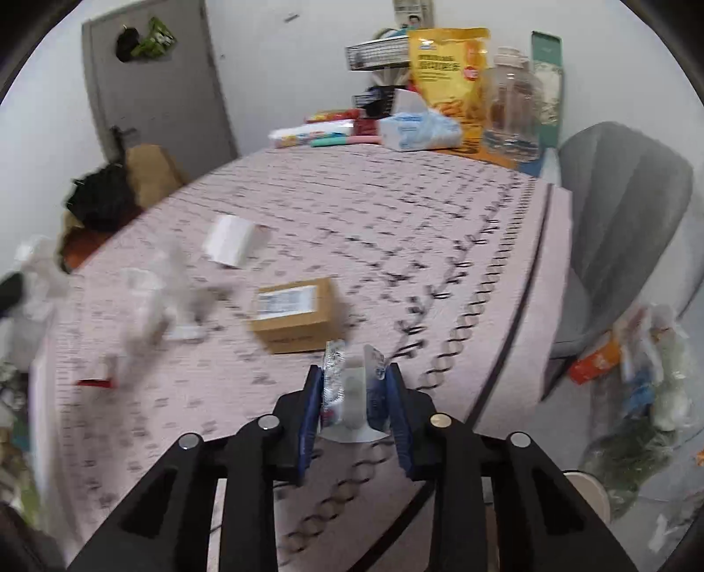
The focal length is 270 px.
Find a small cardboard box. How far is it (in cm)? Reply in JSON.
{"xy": [297, 316], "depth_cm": 13.7}
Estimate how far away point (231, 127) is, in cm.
147.5
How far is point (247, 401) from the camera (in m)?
0.135
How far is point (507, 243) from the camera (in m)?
0.205
